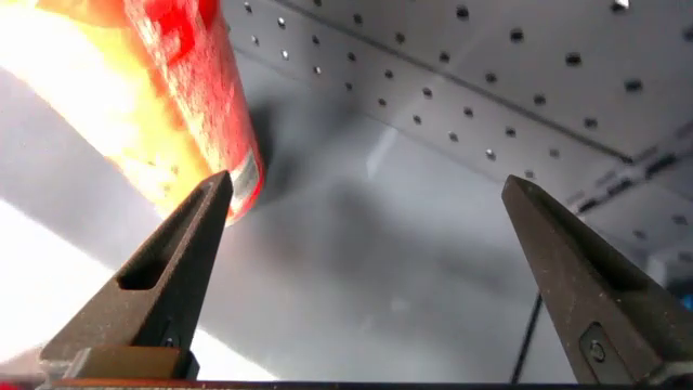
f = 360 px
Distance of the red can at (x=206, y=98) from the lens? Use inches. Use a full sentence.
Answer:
The estimated depth of the red can at (x=206, y=98) from the camera is 5 inches.
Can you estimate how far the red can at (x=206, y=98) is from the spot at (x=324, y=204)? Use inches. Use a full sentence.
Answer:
Taking depth into account, the spot at (x=324, y=204) and the red can at (x=206, y=98) are 5 inches apart.
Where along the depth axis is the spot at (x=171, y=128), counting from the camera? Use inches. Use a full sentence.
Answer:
The camera sees the spot at (x=171, y=128) at a depth of 5 inches.
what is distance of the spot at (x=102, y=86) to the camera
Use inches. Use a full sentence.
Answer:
Relative to the camera, the spot at (x=102, y=86) sits at a depth of 4 inches.
